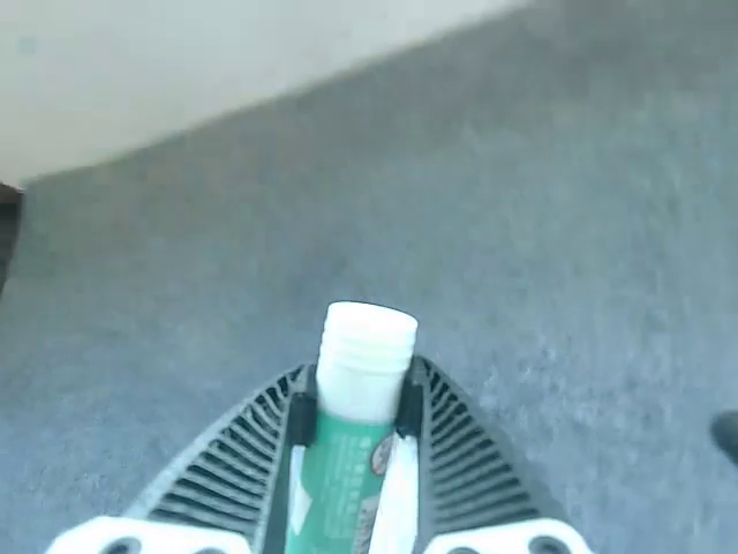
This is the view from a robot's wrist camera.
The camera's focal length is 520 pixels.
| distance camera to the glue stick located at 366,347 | 4.7 inches. |
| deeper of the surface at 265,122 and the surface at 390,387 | The surface at 265,122. |
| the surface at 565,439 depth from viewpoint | 12.5 inches. |
